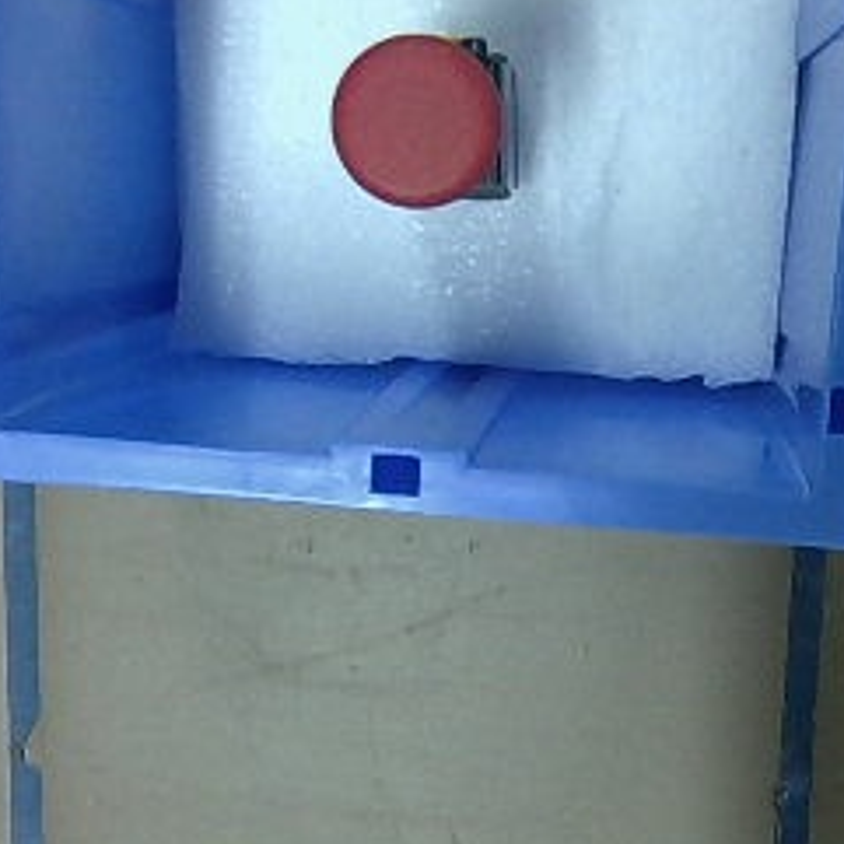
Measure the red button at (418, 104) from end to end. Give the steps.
Actual size: about 3.7 cm
Endpoints: (418, 36), (418, 208)
Size in pixels = 208 - 36 = 172 px
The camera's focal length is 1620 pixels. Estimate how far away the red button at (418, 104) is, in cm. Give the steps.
Depth = focal length * actual size / size in pixels = 1620 * 3.7 / 172 = 34.8 cm
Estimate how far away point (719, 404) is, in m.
0.44
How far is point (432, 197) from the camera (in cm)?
36.2
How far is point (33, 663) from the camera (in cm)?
50.0
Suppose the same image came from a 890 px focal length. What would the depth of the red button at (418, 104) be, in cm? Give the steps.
Depth = focal length * actual size / size in pixels = 890 * 3.7 / 172 = 19.1 cm
